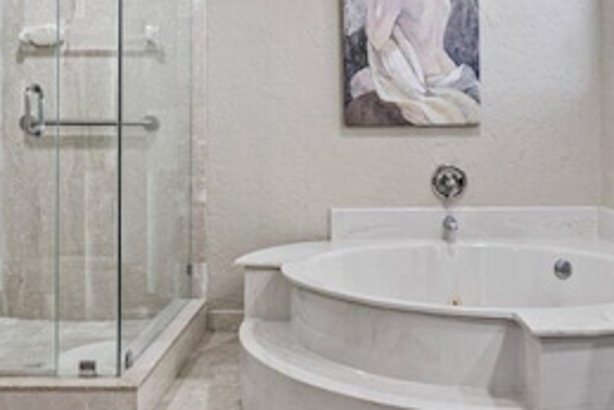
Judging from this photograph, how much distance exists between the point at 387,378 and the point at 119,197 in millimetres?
1250

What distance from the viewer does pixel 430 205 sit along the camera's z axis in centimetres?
372

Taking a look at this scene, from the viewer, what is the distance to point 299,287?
115 inches

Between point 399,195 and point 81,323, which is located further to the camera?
point 399,195

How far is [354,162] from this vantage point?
12.3ft

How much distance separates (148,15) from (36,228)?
3.14 feet

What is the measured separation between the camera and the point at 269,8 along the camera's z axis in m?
3.74

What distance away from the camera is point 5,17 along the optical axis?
303 cm

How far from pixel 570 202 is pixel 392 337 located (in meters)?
1.60

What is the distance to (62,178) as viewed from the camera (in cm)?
303

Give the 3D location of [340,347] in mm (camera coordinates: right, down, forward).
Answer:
(136, 494, 2708)

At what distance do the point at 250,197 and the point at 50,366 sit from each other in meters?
1.30

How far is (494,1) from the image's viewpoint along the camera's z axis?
3.54m

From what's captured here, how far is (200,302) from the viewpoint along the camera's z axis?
3953 mm

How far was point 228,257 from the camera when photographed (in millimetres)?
3944

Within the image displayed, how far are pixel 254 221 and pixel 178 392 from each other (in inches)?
39.0

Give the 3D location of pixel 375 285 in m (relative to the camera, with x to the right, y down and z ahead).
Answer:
(0.33, 0.36, 3.44)

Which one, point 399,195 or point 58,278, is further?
point 399,195

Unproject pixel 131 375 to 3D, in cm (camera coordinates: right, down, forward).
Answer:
(-61, 60, 290)

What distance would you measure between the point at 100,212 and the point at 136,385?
2.19 feet

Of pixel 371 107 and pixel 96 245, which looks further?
pixel 371 107
